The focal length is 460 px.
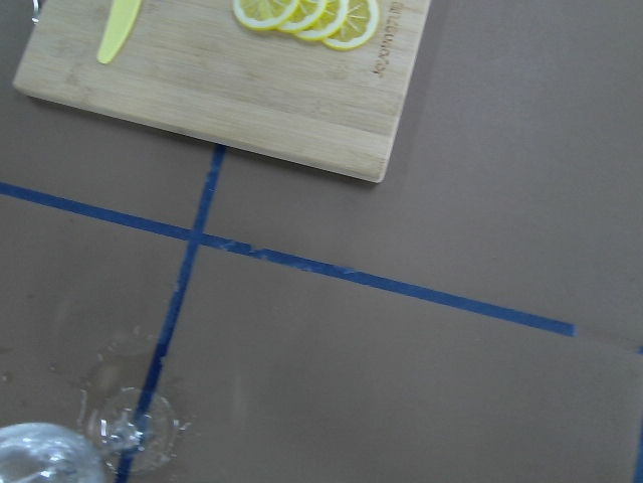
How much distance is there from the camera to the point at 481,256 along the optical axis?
0.388 metres

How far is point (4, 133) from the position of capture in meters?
0.411

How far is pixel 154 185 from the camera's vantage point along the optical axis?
0.401m

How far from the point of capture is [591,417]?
0.369 metres

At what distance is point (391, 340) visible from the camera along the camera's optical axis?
1.247ft

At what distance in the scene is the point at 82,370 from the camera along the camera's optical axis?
15.02 inches

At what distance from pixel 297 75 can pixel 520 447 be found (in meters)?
0.352

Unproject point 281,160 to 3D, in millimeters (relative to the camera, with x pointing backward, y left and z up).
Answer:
(-402, 35, 69)

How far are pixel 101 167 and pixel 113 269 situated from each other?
0.295 feet

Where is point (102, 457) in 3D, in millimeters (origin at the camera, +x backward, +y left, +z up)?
(-372, 176, -174)

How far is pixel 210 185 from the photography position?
40.0cm

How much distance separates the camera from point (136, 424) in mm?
375

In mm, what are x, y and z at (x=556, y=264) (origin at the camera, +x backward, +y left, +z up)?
(-386, -194, -20)

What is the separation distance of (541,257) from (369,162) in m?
0.163

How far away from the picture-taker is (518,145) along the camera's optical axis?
0.400m

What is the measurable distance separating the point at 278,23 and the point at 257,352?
27.5 cm

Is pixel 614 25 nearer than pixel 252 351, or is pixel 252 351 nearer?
pixel 252 351

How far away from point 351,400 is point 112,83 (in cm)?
33.3

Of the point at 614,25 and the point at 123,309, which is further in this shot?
the point at 614,25

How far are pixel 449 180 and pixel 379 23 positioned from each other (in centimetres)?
14.7
